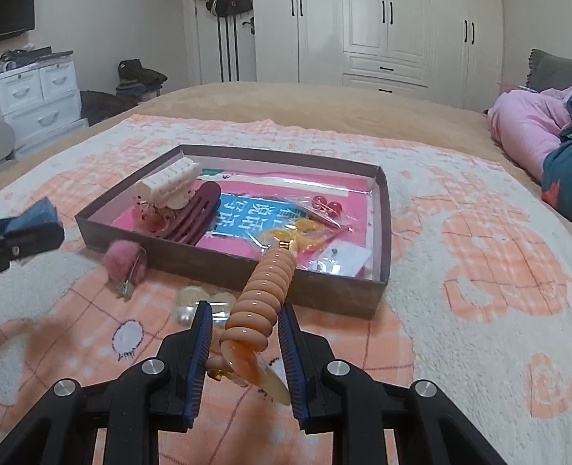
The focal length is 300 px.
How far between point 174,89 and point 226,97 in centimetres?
229.8

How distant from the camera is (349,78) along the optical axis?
2.358 m

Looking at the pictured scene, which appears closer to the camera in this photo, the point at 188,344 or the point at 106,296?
the point at 188,344

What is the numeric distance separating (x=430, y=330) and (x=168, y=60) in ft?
10.981

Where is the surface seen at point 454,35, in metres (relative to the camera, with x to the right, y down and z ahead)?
(1.589, -1.738, 1.872)

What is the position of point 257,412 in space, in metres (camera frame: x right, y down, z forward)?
(-0.013, 0.104, 0.146)

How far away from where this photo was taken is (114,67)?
6.149 ft

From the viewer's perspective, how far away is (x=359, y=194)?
38.0 cm

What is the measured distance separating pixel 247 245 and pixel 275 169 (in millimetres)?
167

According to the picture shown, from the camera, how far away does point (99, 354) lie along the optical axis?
16.4 cm

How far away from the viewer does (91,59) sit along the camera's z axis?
1601 mm

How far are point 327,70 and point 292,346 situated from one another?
2739 millimetres

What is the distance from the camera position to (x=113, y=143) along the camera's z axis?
0.561 metres

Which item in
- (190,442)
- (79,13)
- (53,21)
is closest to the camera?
(190,442)

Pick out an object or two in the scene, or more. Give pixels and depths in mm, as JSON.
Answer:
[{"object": "white clip", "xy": [165, 179], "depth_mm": 274}, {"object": "orange ribbed hair clip", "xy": [261, 302], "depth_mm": 114}]

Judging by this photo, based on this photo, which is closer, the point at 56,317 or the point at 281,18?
the point at 56,317

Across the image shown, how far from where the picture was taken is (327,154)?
48.2 centimetres

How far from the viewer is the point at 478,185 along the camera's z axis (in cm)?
44.6
